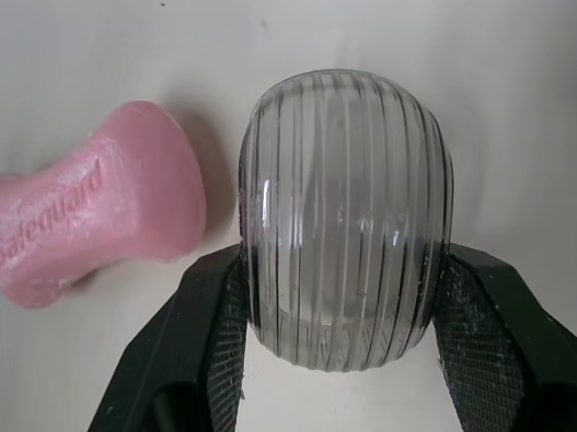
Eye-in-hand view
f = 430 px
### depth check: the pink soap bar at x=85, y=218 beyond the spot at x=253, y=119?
yes

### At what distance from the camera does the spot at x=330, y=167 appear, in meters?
0.078 m

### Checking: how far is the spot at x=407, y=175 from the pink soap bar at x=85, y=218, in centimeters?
9.8 cm

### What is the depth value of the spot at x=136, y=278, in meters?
0.155 m

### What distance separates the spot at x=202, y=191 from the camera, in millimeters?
132 mm

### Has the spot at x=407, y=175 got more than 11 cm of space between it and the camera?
no

